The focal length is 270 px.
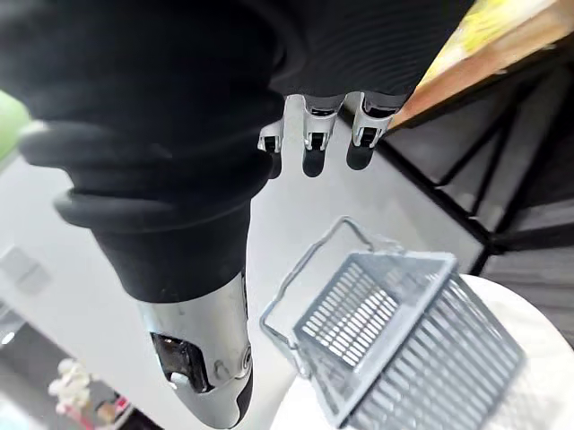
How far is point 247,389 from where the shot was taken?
99mm

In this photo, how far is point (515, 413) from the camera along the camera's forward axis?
365mm

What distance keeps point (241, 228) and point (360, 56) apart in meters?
0.053

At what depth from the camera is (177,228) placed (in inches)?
2.38

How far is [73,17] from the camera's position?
3.7 cm

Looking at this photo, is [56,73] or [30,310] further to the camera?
[30,310]

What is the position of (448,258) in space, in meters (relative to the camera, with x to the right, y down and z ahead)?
(0.228, 0.046, 0.368)

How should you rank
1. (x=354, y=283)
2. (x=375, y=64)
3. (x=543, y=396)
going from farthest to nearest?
(x=354, y=283) > (x=543, y=396) > (x=375, y=64)

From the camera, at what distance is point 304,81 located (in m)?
0.070

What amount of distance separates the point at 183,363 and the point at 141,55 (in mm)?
77

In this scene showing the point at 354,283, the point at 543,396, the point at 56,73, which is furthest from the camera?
the point at 354,283

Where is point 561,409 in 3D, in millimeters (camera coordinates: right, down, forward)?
(350, 231, 324)

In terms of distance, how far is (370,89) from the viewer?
8.4 centimetres

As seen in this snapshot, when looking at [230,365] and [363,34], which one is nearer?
[363,34]

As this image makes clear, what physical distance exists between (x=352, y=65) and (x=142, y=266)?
74mm

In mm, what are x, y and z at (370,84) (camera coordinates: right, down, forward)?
(27, -42, 82)

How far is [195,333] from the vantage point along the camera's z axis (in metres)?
0.077

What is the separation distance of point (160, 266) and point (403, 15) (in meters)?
0.080

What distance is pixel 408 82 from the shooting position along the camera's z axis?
0.085 metres

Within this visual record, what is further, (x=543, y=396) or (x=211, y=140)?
(x=543, y=396)

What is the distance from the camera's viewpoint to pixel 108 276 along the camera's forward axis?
86.4cm

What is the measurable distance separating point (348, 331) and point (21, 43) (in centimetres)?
73.3

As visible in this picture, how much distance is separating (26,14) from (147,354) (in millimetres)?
983
